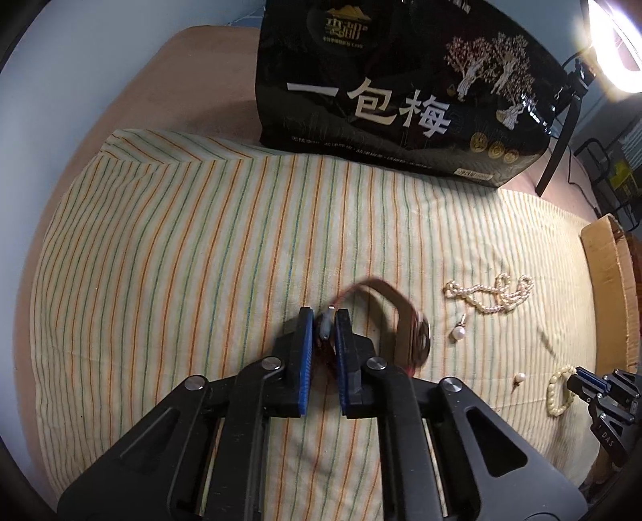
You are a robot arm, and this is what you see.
**Question:** In three-dimensional space, how far apart are the point at 370,240 and the point at 209,227 in metres? Leave out the unit.
**Answer:** 0.098

**Question:** In three-dimensional space, how far apart are the point at 287,161 and the black printed bag located at 401,88 in metres? Leave out the unit.
**Answer:** 0.090

**Question:** In three-dimensional space, how far apart are the point at 144,390 and the watch located at 395,321 in metres? Leave out the unit.
**Answer:** 0.153

**Question:** In three-dimensional space, how far apart are the point at 143,209 and the point at 176,245 in metres? Leave out the unit.
**Answer:** 0.040

**Question:** What's the depth to the point at 287,161 in metres? Leave out the unit.
**Answer:** 0.158

**Question:** What is the depth value of the black printed bag located at 401,88 in metres? Leave out the unit.
**Answer:** 0.124

**Question:** Need to know the nearer one: the point at 370,240 or the point at 176,245.
**Answer:** point at 176,245

